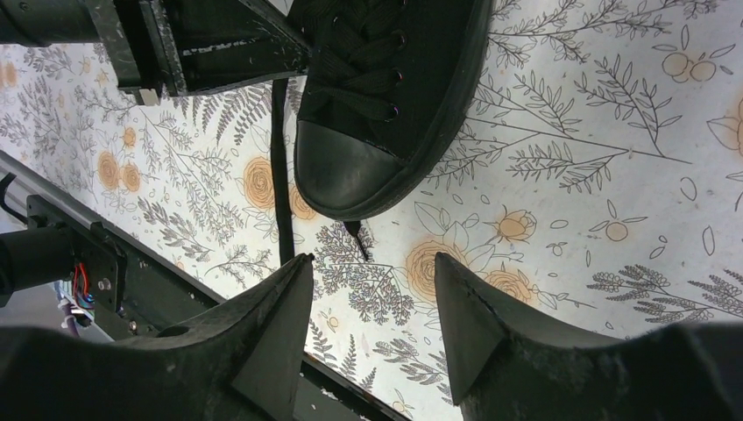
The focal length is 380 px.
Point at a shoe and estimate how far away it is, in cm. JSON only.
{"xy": [398, 53], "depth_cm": 17.9}
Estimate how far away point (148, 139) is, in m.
0.347
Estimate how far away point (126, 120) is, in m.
0.359
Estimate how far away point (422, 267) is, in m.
0.236
